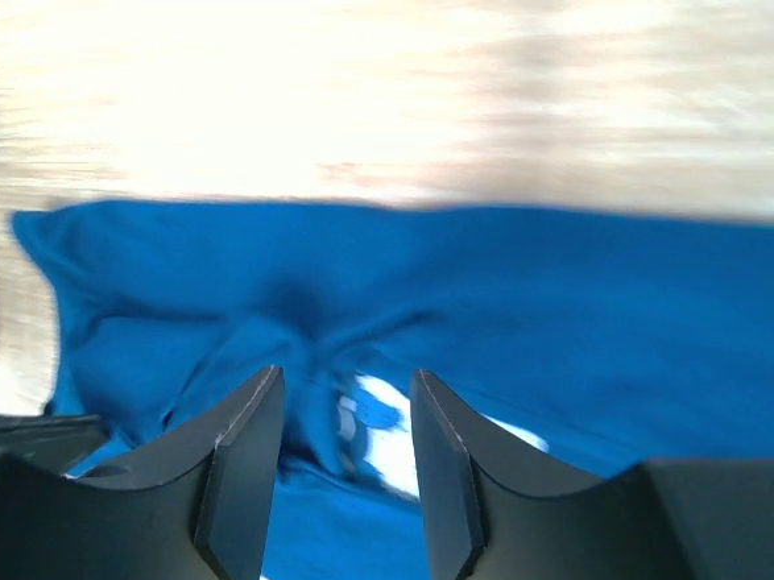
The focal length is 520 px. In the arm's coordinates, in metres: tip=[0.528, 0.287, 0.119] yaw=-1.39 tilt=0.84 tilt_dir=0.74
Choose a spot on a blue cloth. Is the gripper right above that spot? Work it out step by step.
Blue cloth: at (613, 336)
Spot straight below the gripper: (449, 325)
Error right in the image ≈ 0.064 m
Error up in the image ≈ 0.003 m
Image right, in the arm's axes = (cos(yaw), sin(yaw)) = (cos(-1.39), sin(-1.39)) = (0.180, -0.984)
Image up, in the arm's axes = (-sin(yaw), cos(yaw)) = (0.984, 0.180)
Move = error right · image right + error up · image up = 0.064 · (0.180, -0.984) + 0.003 · (0.984, 0.180) = (0.014, -0.062) m
Target = tip + move = (0.528, 0.287) + (0.014, -0.062) = (0.542, 0.225) m
Length of the move = √(0.014² + (-0.062)²) = 0.064 m
Lined up (within 0.02 m)? 0.064 ≥ 0.02, so no
